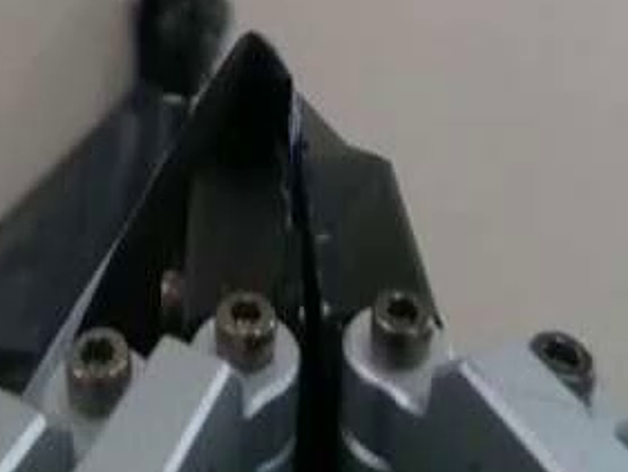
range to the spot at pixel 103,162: 39.5 cm
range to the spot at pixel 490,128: 66.7 cm
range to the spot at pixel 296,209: 11.1 cm
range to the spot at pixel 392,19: 57.6 cm
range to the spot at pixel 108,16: 42.3 cm
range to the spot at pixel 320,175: 11.6 cm
